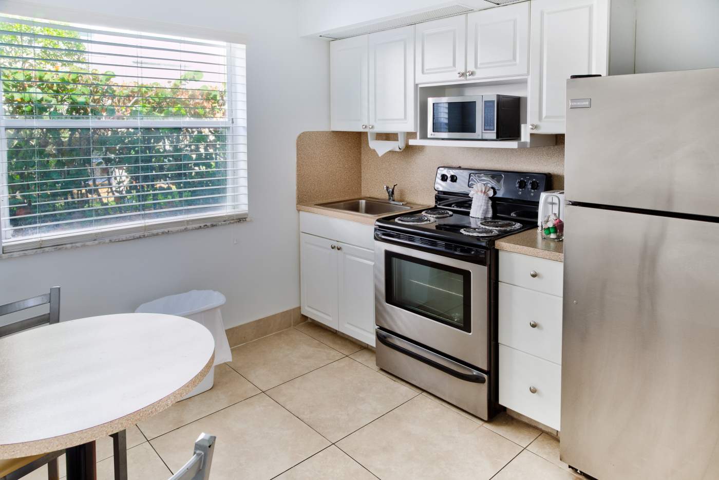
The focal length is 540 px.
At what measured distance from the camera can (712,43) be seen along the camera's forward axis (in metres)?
2.42

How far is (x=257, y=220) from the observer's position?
361cm

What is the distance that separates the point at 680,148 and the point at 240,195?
2546 millimetres

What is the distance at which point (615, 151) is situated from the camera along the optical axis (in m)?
1.92

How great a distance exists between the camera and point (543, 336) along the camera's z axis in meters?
2.40

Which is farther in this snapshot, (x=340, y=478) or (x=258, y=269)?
(x=258, y=269)

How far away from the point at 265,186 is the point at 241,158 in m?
0.25

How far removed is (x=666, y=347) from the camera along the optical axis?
186 cm

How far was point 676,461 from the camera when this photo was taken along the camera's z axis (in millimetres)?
1892

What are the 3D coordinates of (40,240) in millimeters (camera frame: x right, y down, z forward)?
(-1601, 1, 2697)

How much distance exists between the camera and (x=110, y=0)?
9.18ft

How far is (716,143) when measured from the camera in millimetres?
1672

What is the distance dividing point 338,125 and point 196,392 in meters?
2.00

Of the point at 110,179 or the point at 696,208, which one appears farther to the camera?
the point at 110,179

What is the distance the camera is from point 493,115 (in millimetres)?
2766

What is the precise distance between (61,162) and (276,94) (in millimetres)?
1391

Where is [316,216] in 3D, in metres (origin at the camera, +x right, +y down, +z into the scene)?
(-0.29, -0.16, 3.66)

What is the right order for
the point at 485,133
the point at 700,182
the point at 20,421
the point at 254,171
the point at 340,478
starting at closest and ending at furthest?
1. the point at 20,421
2. the point at 700,182
3. the point at 340,478
4. the point at 485,133
5. the point at 254,171

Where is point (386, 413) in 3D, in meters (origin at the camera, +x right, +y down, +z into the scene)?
(0.14, 0.89, 2.74)

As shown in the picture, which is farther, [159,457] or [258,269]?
[258,269]

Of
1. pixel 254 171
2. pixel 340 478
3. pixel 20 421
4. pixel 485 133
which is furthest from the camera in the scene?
pixel 254 171

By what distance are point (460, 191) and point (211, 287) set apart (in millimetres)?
1693

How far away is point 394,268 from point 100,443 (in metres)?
1.68
